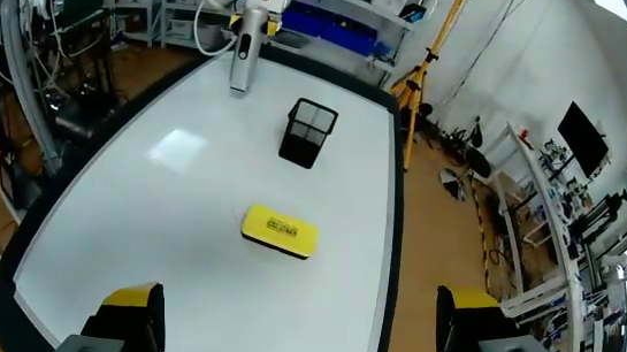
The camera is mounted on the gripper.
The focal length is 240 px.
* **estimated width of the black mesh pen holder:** 6.9cm.
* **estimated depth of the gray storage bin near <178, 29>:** 196.5cm.
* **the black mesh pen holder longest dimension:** 12.0cm.
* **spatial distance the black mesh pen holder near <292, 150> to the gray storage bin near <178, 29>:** 254.4cm.
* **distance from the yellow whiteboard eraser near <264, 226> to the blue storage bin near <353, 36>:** 178.3cm.
